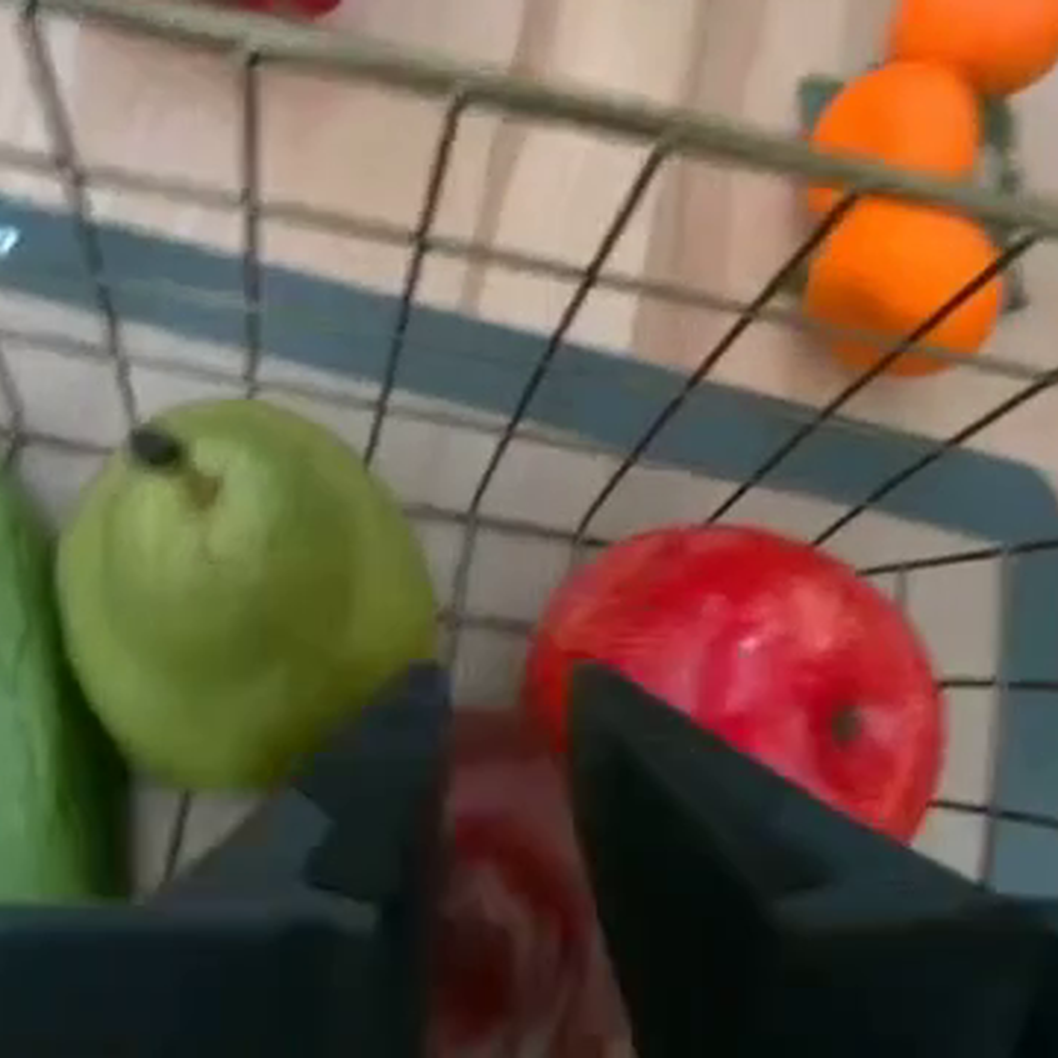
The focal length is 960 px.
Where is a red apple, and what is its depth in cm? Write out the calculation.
Location: (739, 621)
Opposite edges: (547, 609), (941, 714)
Size in the image = √((941 - 547)² + (714 - 609)²) = 408 px
Physical size ≈ 7.5 cm
Depth = focal length · physical size / size in the image = 960 · 7.5 / 408 = 17.6 cm
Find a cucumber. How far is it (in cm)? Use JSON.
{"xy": [13, 765], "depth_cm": 18.2}
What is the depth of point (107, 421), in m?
0.233
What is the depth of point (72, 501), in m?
0.228
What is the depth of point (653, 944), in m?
0.077
